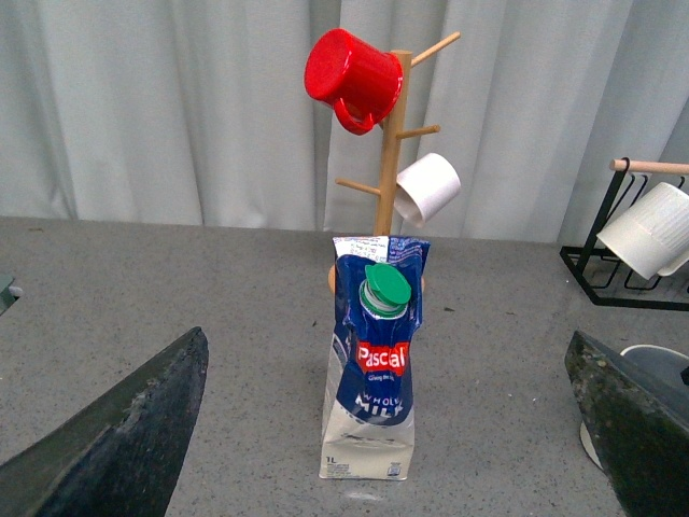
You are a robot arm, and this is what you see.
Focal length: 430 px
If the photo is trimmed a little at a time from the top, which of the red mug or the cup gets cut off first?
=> The red mug
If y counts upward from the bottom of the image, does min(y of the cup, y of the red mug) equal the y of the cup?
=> Yes
